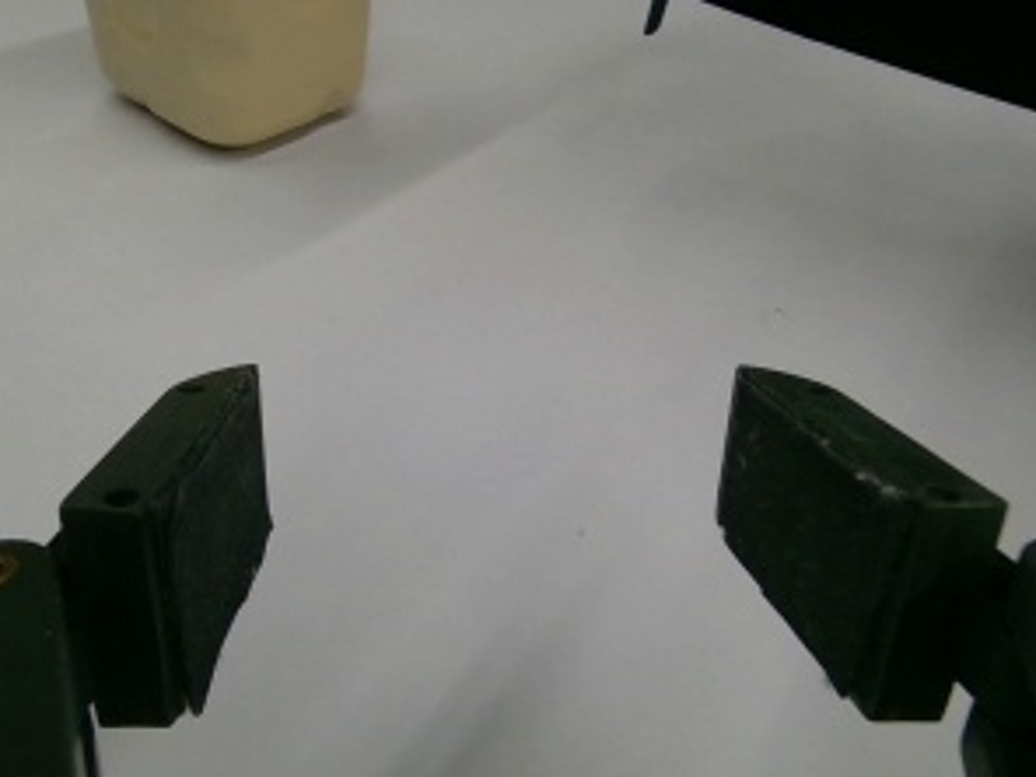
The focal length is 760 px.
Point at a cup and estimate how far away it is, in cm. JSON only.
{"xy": [232, 61], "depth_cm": 24.7}
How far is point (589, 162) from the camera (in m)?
0.311
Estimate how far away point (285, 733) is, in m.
0.142
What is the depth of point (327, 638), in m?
0.156
